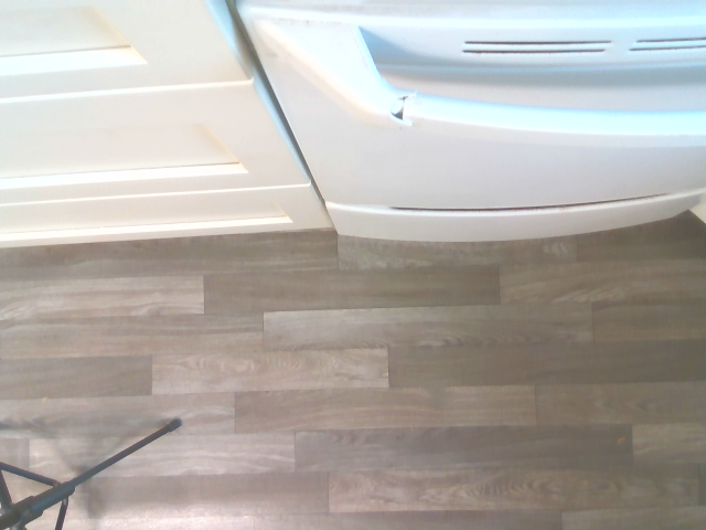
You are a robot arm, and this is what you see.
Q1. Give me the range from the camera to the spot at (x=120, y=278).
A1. 1.27 meters

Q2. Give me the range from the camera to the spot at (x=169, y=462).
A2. 1.24 meters

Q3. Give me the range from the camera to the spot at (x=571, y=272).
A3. 1.22 meters

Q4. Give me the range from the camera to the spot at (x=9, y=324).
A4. 1.28 meters

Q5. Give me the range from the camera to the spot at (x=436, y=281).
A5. 1.23 meters

